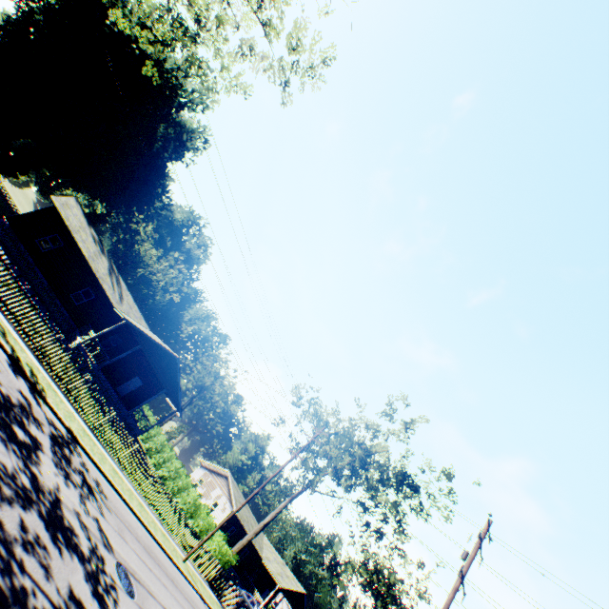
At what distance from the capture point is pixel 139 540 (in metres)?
12.6

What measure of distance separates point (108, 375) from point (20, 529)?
27785 mm

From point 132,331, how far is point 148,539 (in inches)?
644

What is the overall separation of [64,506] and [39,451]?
1709 mm

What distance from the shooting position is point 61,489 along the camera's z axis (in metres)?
8.41

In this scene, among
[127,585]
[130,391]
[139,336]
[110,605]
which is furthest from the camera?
[130,391]

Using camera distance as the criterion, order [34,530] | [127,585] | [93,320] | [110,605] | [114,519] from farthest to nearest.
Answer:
[93,320] > [114,519] > [127,585] > [110,605] > [34,530]

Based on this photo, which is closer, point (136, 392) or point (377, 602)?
point (136, 392)

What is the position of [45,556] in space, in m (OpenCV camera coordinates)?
(-5.10, 4.95, 5.99)

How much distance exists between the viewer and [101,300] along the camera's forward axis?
28.4m

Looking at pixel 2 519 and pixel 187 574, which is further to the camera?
pixel 187 574

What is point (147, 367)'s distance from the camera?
3188 cm

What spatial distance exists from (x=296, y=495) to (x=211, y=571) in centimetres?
910

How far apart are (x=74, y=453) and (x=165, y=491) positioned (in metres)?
9.60

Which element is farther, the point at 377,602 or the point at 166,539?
the point at 377,602

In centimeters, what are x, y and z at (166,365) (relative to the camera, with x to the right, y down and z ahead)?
(-1280, 567, 2814)

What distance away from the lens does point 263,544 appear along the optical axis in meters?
44.9

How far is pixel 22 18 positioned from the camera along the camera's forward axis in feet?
158

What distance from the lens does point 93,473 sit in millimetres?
12047

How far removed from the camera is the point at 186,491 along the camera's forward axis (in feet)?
93.9

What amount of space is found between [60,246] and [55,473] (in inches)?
948

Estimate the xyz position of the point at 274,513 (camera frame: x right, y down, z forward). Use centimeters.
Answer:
(-272, 1896, 2764)

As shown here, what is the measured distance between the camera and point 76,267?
26844 mm
